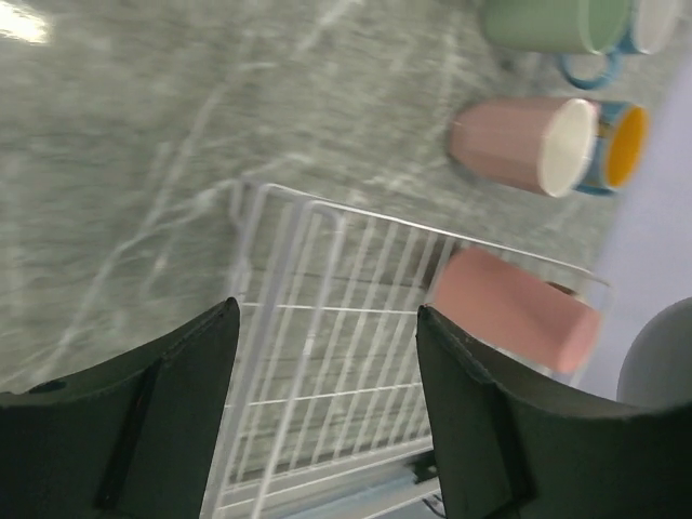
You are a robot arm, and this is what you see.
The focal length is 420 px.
<question>How far is the green cup located at (x=536, y=26) displaced sideways from the gripper fingers? Don't use digits.</question>
<answer>right sixteen centimetres</answer>
<question>How deep is the blue cup located at (x=623, y=121) relative to the fingertips, in the gripper's pointing direction? Don't use digits.</question>
<answer>thirty-one centimetres</answer>
<question>find the forward offset of the green cup located at (x=536, y=26) from the fingertips along the gripper's axis
Don't use digits.</question>
<answer>thirty centimetres</answer>
<question>side-to-side offset of the blue cup located at (x=623, y=121) from fingertips
Don't use digits.</question>
<answer>right twenty-nine centimetres</answer>
